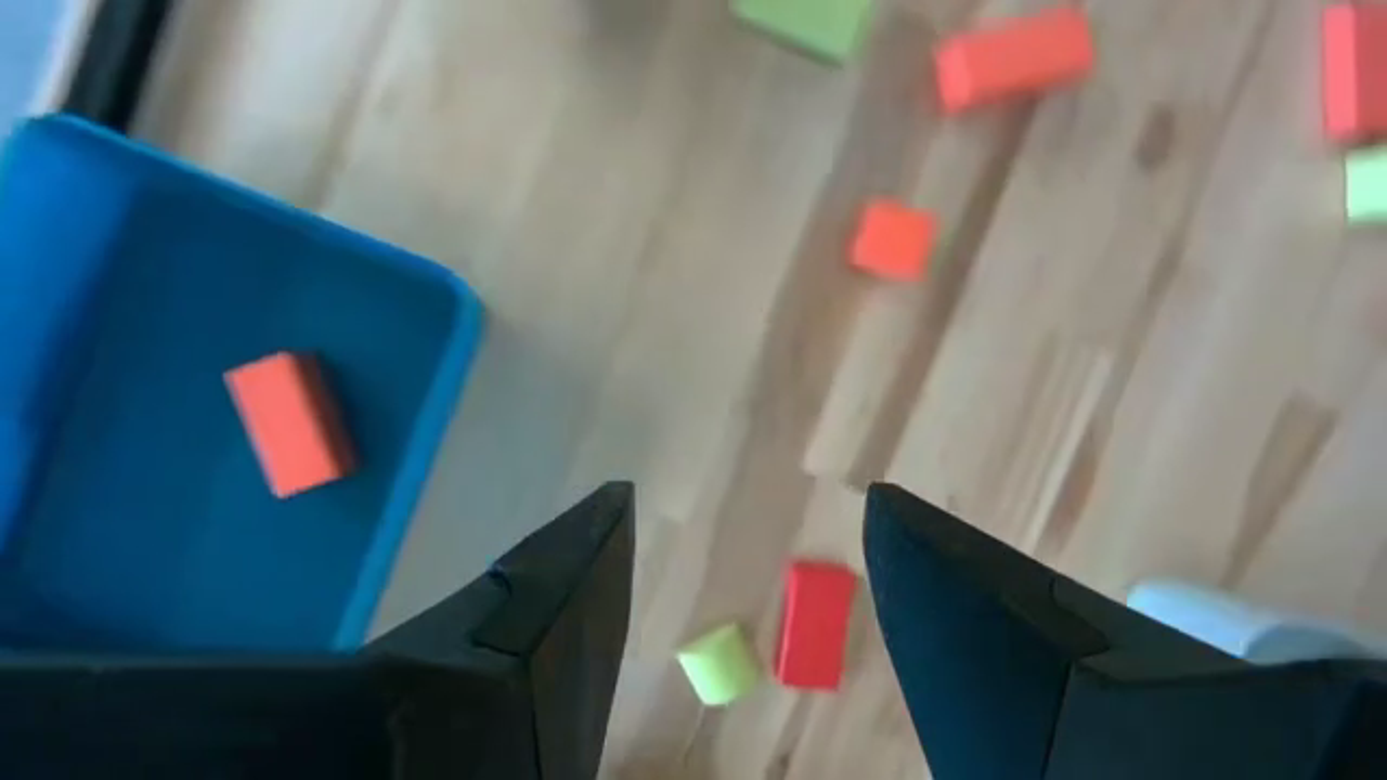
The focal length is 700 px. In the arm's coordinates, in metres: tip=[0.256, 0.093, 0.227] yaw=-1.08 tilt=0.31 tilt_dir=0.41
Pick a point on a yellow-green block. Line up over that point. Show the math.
Yellow-green block: at (716, 661)
Where the gripper would land: (708, 414)
Error right in the image ≈ 0.003 m
Error up in the image ≈ -0.122 m
Image right, in the arm's axes = (cos(yaw), sin(yaw)) = (cos(-1.08), sin(-1.08)) = (0.471, -0.882)
Image up, in the arm's axes = (-sin(yaw), cos(yaw)) = (0.882, 0.471)
Move = error right × image right + error up × image up = 0.003 × (0.471, -0.882) + (-0.122) × (0.882, 0.471) = (-0.106, -0.060) m
New position = tip + move = (0.256, 0.093) + (-0.106, -0.060) = (0.150, 0.033) m
Distance to move = √((-0.106)² + (-0.060)²) = 0.122 m
Lined up to begin with (within 0.02 m)? 0.122 ≥ 0.02, so no
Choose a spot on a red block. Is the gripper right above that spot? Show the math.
Red block: at (289, 423)
Where the gripper would land: (708, 414)
Error right in the image ≈ -0.190 m
Error up in the image ≈ 0.001 m
Image right, in the arm's axes = (cos(yaw), sin(yaw)) = (cos(-1.08), sin(-1.08)) = (0.471, -0.882)
Image up, in the arm's axes = (-sin(yaw), cos(yaw)) = (0.882, 0.471)
Move = error right × image right + error up × image up = -0.190 × (0.471, -0.882) + 0.001 × (0.882, 0.471) = (-0.089, 0.168) m
New position = tip + move = (0.256, 0.093) + (-0.089, 0.168) = (0.167, 0.261) m
Distance to move = √((-0.089)² + 0.168²) = 0.190 m
Lined up (within 0.02 m)? 0.190 ≥ 0.02, so no
